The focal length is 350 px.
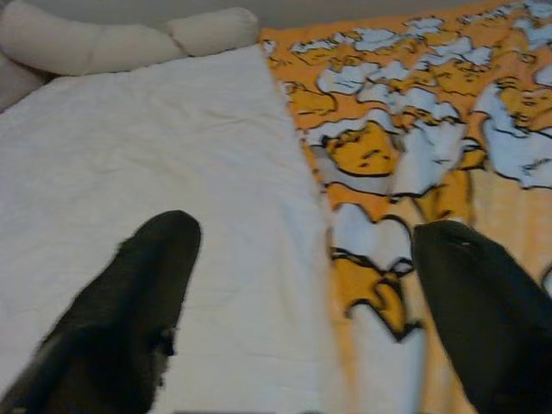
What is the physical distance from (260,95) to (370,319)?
58.3cm

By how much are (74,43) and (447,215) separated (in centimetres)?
111.7

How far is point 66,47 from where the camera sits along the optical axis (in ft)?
3.300

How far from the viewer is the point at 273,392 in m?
0.279

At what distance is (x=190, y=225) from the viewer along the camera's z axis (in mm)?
96

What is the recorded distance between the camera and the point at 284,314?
32.8 centimetres

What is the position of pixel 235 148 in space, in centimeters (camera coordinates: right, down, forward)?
(-7.2, -9.9, 57.6)

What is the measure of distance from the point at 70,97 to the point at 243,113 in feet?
1.727

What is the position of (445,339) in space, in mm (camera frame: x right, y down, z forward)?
(40, 31, 85)

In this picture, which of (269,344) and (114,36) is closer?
(269,344)

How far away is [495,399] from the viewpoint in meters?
0.069

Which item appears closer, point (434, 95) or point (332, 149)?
point (332, 149)

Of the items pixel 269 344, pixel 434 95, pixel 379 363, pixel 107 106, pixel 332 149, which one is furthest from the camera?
pixel 107 106

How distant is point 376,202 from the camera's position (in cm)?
40.0

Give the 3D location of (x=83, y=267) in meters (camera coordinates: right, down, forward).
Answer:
(-0.227, 0.067, 0.407)

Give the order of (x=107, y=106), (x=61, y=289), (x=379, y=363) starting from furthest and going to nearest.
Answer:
(x=107, y=106), (x=61, y=289), (x=379, y=363)

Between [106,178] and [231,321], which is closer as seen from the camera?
[231,321]

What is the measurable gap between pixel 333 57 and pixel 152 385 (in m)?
0.902

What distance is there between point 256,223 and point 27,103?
85.4cm

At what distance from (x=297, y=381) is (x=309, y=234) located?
16.3cm

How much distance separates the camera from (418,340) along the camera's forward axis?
0.257 metres

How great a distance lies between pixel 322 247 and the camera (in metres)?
0.383

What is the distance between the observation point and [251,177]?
0.506 meters
